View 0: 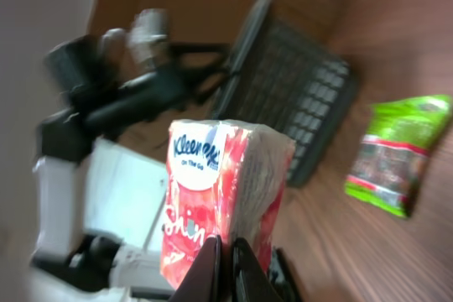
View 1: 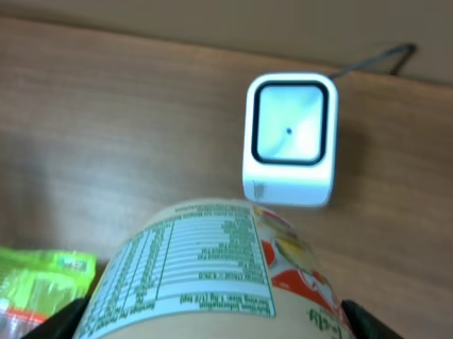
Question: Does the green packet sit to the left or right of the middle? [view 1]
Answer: Left.

